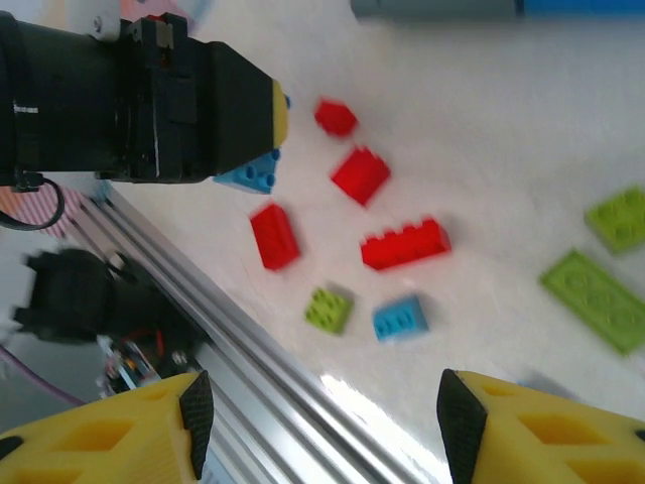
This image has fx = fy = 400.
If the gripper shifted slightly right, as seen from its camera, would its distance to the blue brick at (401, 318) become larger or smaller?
Smaller.
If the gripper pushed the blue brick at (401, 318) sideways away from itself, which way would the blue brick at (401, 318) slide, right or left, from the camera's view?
Right.
